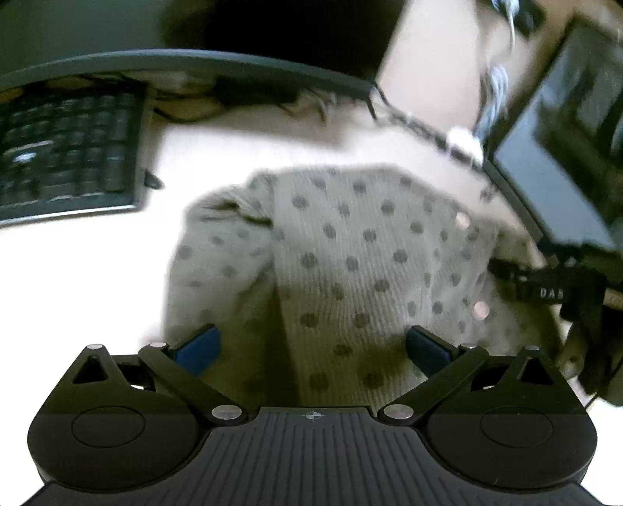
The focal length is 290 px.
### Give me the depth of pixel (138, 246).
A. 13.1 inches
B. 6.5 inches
B.

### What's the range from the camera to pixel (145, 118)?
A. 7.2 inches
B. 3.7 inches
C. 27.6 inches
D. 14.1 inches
A.

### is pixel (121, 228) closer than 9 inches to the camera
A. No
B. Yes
B.

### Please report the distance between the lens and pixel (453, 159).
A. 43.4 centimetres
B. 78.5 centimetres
A.

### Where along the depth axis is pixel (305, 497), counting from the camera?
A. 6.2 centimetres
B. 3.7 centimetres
B.

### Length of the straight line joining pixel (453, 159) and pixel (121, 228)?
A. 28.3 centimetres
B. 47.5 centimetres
B.

